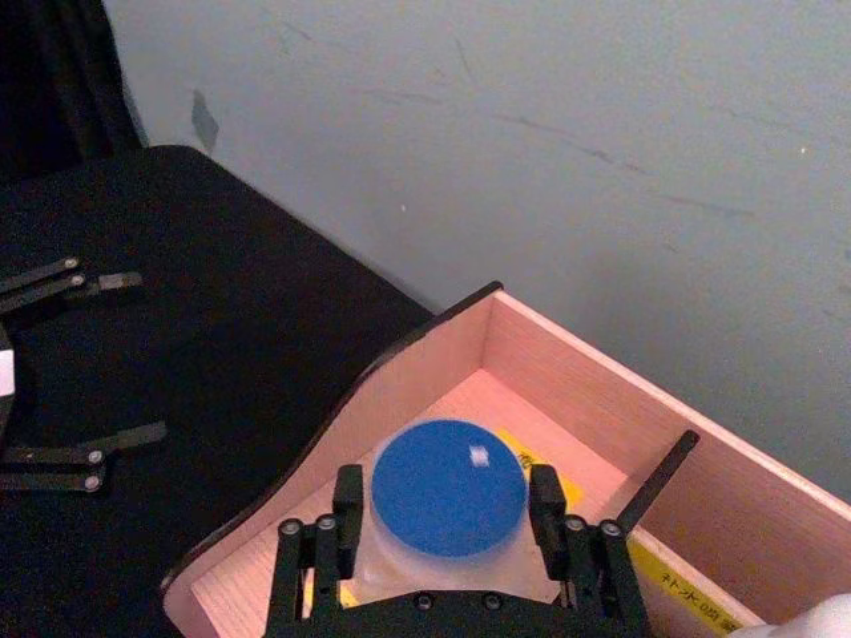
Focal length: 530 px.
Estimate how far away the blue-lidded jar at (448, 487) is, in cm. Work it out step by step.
Physical span ~ 4.5 cm
Edges: (373, 468), (524, 508)
Apparent span = sqrt((524 - 373)**2 + (508 - 468)**2) = 156 px
Depth = focal length * physical span / apparent span = 530 * 4.5 / 156 = 15.3 cm
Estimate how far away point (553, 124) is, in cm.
29.5
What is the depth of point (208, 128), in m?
0.619
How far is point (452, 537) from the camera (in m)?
0.145
